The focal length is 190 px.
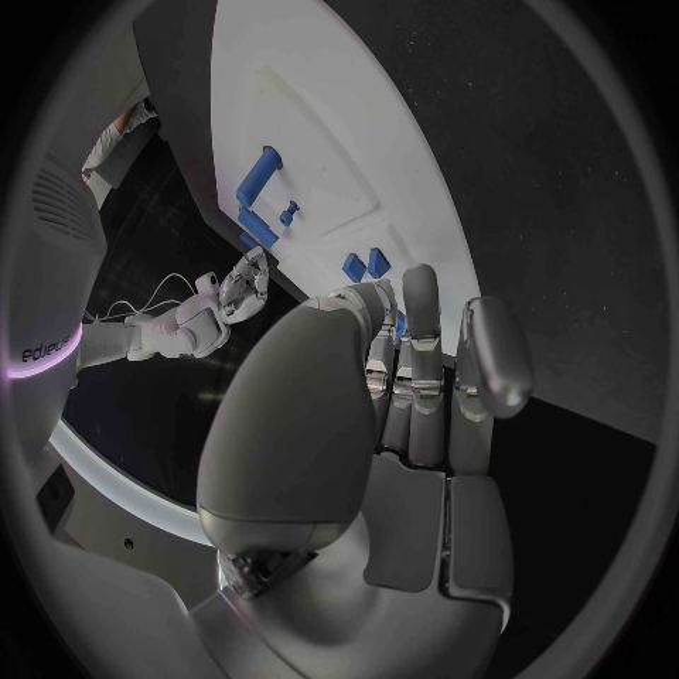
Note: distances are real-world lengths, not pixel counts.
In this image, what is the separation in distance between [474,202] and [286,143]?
0.445 ft

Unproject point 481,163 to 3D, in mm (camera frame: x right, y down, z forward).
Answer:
(75, -77, 71)

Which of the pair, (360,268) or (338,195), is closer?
(338,195)

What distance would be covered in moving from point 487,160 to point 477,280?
0.09 metres

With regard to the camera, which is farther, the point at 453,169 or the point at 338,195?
the point at 338,195

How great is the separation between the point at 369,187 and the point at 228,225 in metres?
0.44

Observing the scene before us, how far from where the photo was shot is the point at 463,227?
112 millimetres

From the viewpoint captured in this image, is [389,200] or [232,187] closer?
[389,200]

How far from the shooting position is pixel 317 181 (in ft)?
0.45

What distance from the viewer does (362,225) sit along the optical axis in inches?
6.38

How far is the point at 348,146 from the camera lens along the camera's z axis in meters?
0.10

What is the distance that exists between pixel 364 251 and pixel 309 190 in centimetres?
7.1

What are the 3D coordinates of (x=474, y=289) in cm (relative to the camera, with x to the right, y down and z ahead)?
(11.4, -3.6, 14.3)

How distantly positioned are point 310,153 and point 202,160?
9.40 inches

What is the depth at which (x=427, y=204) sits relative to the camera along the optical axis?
11.0 cm

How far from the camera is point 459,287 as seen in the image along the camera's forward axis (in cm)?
15.4

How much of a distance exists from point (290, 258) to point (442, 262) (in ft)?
0.88

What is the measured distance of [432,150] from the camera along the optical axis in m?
0.09

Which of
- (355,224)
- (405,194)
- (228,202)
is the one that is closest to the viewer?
(405,194)

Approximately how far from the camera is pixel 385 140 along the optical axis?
89mm

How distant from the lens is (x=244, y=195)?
12.1cm

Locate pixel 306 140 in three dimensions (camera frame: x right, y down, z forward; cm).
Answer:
(-2.6, -11.1, 10.5)

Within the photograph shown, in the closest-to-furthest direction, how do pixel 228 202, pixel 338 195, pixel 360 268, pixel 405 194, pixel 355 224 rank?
pixel 405 194, pixel 338 195, pixel 355 224, pixel 360 268, pixel 228 202
